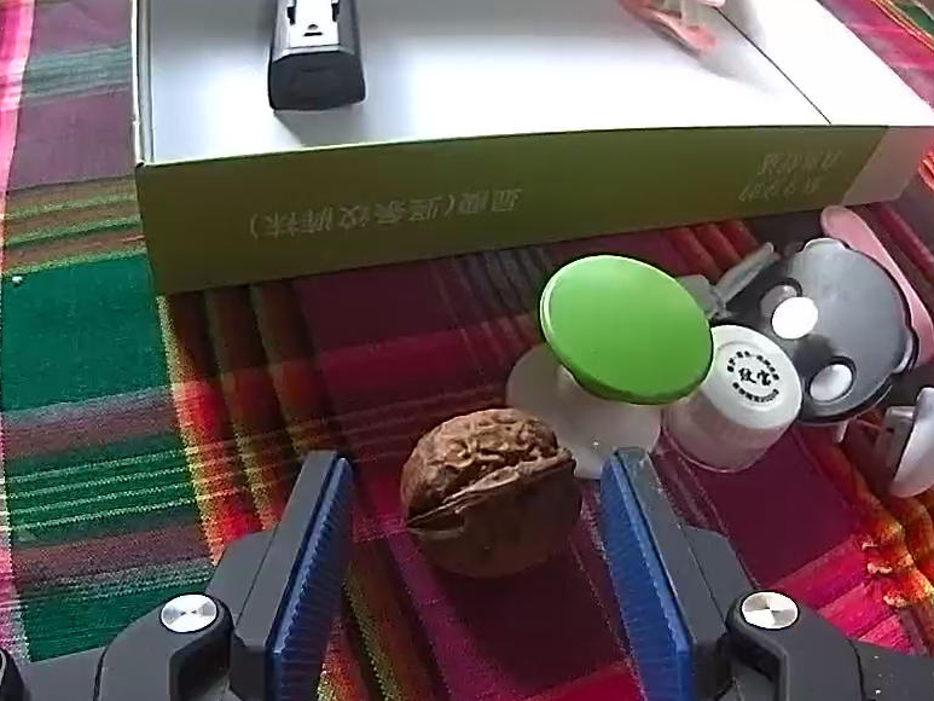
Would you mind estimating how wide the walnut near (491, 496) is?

About 28mm.

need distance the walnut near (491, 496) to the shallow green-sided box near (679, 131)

About 97mm.

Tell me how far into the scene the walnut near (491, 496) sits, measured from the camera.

About 113mm.

